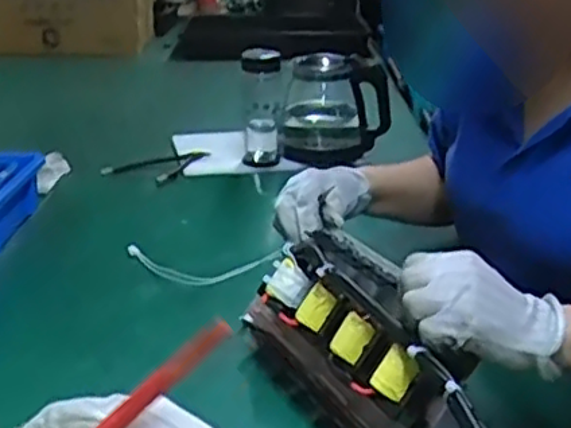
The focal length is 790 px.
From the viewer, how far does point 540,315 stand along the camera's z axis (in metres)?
0.597

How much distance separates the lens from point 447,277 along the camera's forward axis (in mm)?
591

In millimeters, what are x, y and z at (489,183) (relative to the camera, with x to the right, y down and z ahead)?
(207, -31, 806)

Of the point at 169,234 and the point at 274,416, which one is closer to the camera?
the point at 274,416

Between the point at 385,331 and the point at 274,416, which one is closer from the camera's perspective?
the point at 385,331

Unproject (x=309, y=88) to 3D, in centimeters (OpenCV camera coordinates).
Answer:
(4.1, -22.1, 139.1)

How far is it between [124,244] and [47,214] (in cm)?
19.2

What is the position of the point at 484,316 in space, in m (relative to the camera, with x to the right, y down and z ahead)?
(0.144, 0.075, 0.578)

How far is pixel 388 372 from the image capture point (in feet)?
1.962

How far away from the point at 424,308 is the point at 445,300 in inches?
0.64

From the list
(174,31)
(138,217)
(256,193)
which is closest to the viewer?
(138,217)

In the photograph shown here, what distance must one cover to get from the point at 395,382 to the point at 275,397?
0.157 m

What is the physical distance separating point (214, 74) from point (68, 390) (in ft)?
4.241

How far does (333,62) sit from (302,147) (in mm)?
154

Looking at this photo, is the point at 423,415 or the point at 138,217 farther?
the point at 138,217

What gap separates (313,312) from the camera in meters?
0.697

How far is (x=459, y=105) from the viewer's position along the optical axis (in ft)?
2.721

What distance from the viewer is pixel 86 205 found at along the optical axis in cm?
120.5

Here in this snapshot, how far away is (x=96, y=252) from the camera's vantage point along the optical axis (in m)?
1.048

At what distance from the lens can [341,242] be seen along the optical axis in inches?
31.22

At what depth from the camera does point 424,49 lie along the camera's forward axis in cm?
88.5

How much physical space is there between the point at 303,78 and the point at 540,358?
0.868 meters

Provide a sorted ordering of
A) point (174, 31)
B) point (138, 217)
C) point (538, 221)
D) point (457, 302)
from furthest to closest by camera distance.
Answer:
1. point (174, 31)
2. point (138, 217)
3. point (538, 221)
4. point (457, 302)
